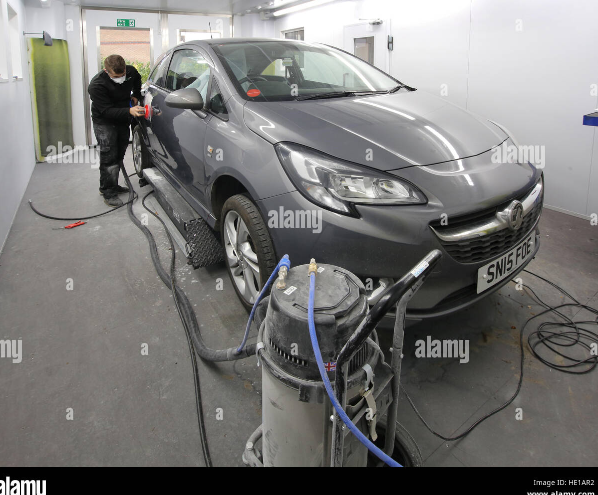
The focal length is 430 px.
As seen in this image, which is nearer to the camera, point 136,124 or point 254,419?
point 254,419

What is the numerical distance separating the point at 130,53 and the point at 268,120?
30.8 ft

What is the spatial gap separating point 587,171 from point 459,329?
8.72ft

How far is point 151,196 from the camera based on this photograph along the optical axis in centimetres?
457

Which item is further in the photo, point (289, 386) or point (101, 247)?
point (101, 247)

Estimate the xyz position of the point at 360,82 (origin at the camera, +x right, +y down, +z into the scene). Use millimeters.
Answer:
(384, -1038, 2700)

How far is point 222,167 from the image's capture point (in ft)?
7.32

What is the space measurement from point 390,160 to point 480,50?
3.72 metres

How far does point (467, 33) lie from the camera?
187 inches

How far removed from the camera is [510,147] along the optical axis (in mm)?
2148

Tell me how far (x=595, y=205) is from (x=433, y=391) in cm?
307

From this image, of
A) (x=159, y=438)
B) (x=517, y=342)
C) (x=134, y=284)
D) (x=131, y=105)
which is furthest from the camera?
(x=131, y=105)

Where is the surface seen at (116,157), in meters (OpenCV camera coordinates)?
(-1.90, -0.94, 4.43)

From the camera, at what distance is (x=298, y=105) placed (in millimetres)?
2184

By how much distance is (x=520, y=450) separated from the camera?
157 cm

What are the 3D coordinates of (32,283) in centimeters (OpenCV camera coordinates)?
(-173, 23, 278)

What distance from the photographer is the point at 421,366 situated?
2.01 m

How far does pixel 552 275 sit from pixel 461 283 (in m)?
1.49

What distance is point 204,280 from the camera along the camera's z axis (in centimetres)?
278

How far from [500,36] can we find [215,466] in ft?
15.5

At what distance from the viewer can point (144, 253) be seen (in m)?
3.21

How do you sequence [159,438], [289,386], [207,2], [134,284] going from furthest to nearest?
[207,2]
[134,284]
[159,438]
[289,386]

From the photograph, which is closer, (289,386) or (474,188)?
(289,386)
